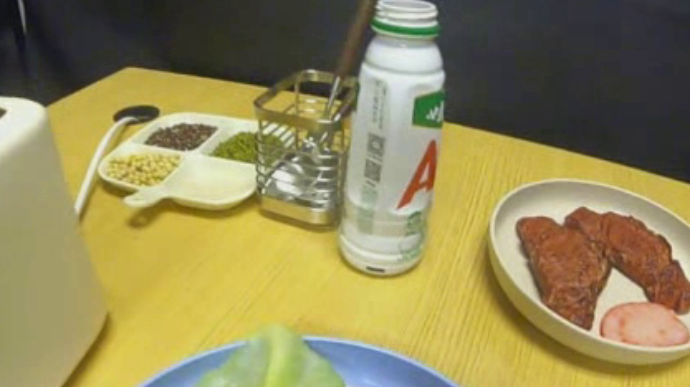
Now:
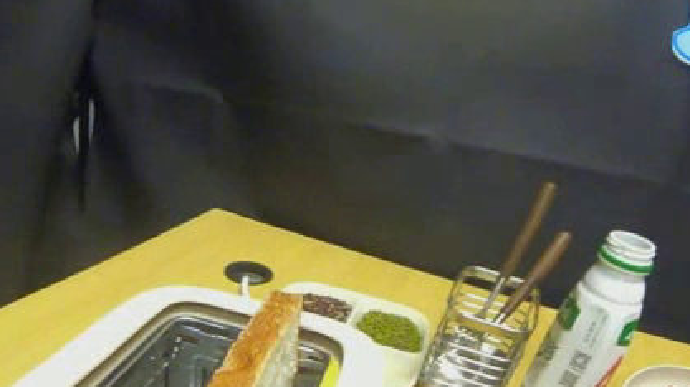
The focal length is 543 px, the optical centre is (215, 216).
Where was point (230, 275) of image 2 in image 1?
[115, 118]
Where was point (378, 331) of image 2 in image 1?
[237, 149]
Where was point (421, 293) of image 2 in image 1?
[308, 122]
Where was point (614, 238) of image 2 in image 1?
[385, 4]
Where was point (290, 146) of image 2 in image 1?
[183, 3]
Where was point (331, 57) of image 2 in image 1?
out of view
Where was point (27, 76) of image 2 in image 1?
out of view
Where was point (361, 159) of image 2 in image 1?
[248, 4]
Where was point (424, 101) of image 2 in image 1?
out of view
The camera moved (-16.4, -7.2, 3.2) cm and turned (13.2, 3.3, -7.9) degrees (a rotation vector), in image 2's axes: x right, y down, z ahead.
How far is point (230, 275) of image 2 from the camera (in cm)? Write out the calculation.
Same point in image 1: (115, 118)
Lens distortion: too large to triangulate
Depth by eye ≈ 61.1 cm
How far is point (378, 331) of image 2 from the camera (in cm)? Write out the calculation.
Same point in image 1: (237, 149)
Lens distortion: too large to triangulate
Depth by eye ≈ 48.6 cm
